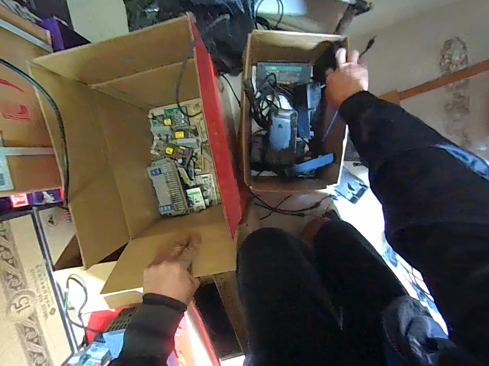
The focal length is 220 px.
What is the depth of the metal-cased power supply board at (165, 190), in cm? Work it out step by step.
Edges: (159, 159), (176, 215)
Actual span ≈ 17.9 cm
Span in pixels = √((176 − 159)² + (215 − 159)²) = 59 px
Depth = focal length × actual span / span in pixels = 220 × 17.9 / 59 = 66.7 cm
